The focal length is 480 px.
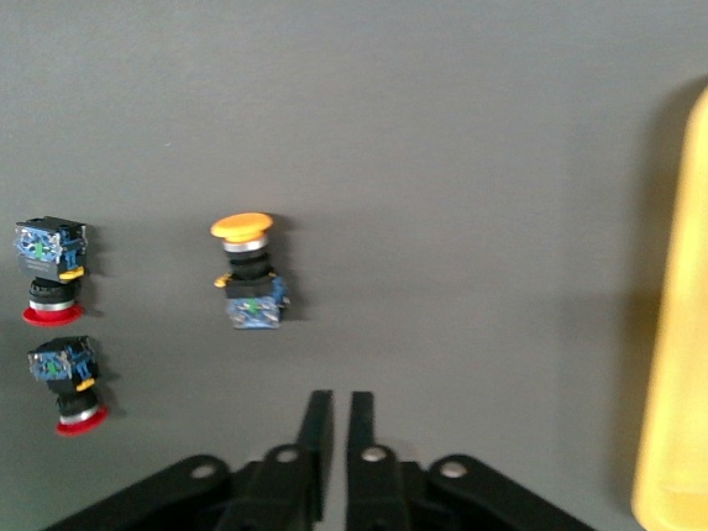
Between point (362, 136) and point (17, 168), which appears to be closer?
point (362, 136)

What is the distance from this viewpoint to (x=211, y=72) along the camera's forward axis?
31.3cm

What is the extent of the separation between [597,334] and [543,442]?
101 mm

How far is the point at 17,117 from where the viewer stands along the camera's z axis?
0.347 metres

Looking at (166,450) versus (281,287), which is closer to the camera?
(281,287)

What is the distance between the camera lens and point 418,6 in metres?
0.280

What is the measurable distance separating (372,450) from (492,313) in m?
0.238

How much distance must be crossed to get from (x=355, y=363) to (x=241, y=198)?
15.2 centimetres

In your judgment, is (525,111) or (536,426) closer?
(525,111)

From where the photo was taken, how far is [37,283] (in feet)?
1.220

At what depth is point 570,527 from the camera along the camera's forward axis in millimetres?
91

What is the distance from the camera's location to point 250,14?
0.297 m

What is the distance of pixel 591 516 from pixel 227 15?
46.3 cm

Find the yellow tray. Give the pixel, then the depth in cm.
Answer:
(704, 332), 31.6 cm

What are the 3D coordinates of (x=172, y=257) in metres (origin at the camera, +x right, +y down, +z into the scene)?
(-0.139, -0.006, 0.367)

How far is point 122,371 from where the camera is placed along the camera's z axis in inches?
16.27

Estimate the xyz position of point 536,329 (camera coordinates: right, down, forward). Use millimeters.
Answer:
(130, 45, 338)

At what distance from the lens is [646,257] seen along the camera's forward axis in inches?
12.09
